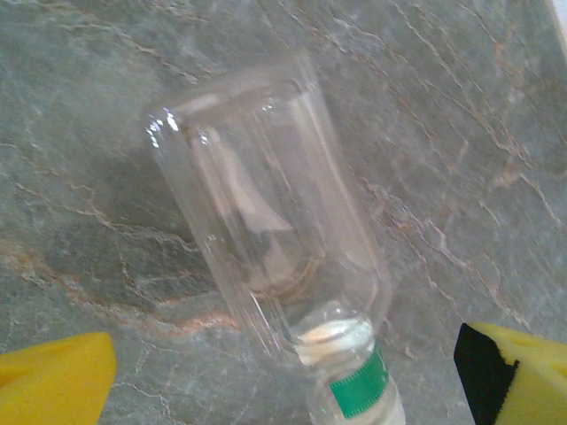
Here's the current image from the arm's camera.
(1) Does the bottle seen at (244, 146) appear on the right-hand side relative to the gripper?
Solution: no
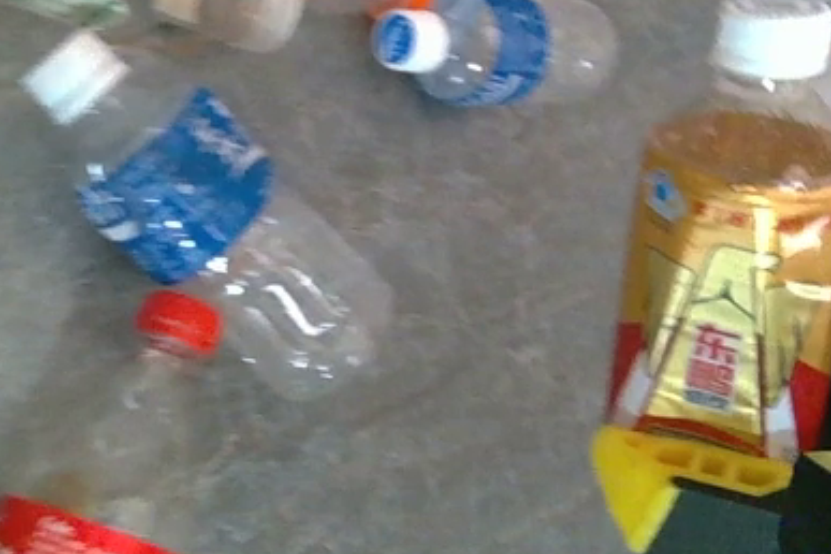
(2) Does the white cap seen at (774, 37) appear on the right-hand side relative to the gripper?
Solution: yes
